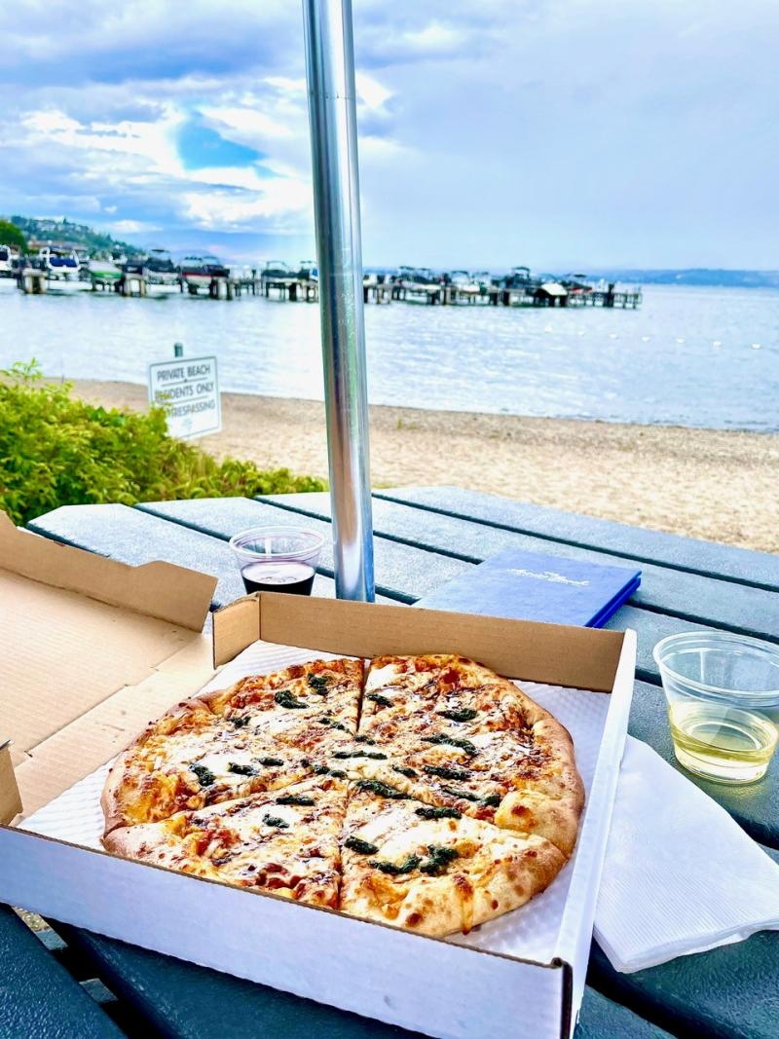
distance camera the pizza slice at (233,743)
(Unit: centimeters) 74.2 cm
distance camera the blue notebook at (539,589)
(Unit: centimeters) 97.6 cm
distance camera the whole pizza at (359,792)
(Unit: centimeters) 69.3 cm
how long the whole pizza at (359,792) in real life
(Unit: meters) 0.279 m
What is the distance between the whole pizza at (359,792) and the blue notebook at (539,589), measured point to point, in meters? 0.333 m
